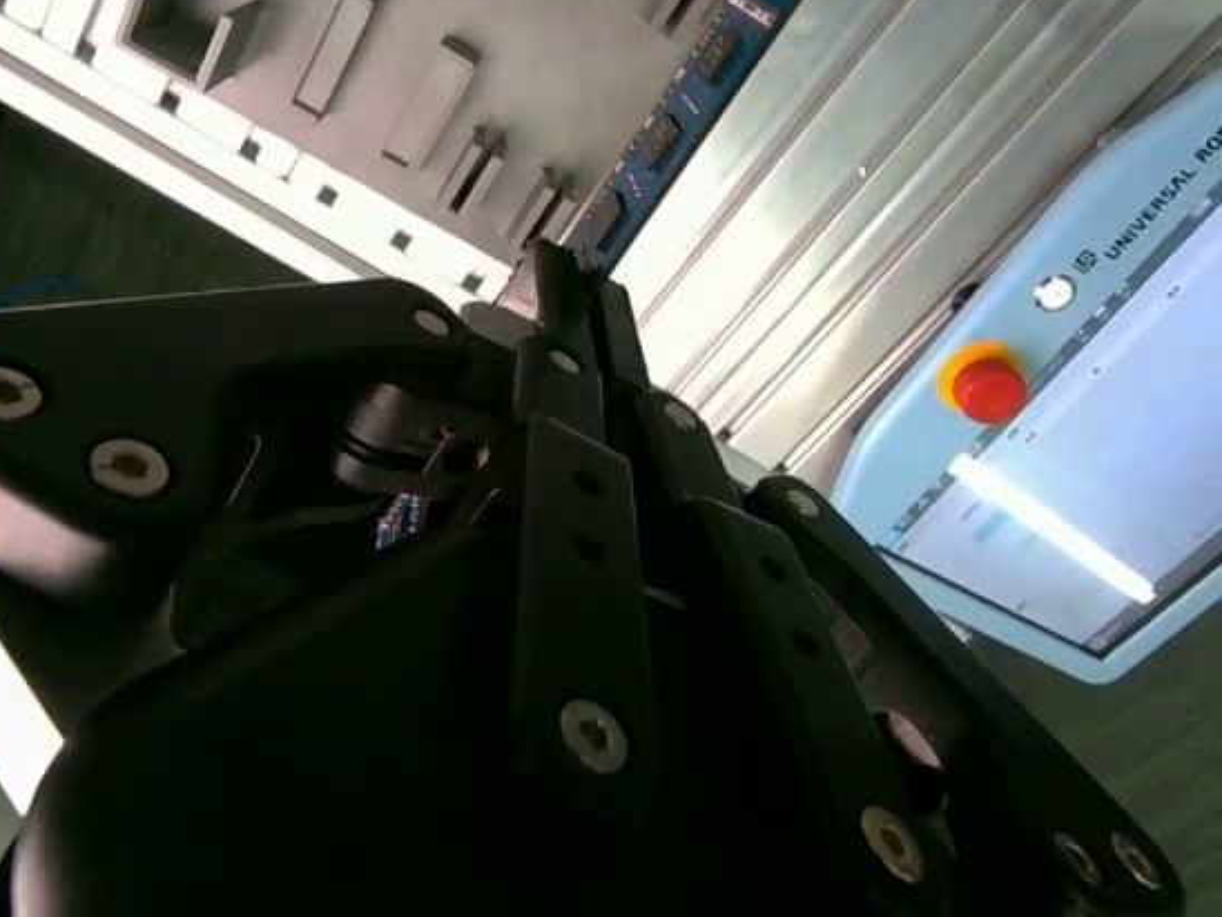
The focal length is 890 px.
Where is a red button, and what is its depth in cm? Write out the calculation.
Location: (991, 391)
Endpoints: (976, 362), (1005, 419)
Size in pixels = sqrt((1005 - 976)^2 + (419 - 362)^2) = 64 px
Real size: about 2.9 cm
Depth = focal length * real size / size in pixels = 890 * 2.9 / 64 = 40.3 cm
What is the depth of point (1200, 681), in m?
1.751
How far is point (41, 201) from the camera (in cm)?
127.1
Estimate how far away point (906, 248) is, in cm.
41.5
